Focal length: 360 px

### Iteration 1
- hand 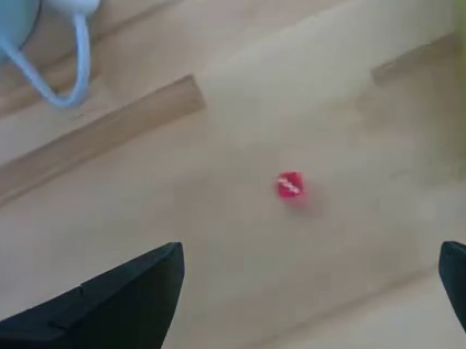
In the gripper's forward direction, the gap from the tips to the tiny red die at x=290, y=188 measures 9.6 centimeters.

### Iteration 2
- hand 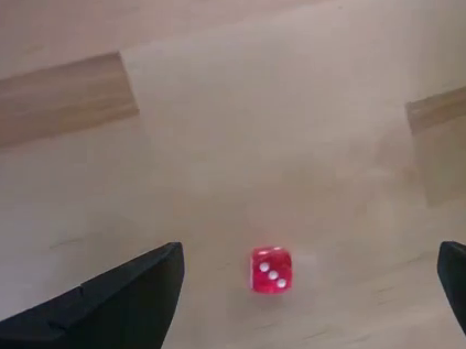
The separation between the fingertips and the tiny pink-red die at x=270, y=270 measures 2.2 centimeters.
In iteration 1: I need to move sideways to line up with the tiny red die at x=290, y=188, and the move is 0.6 centimeters to the left.
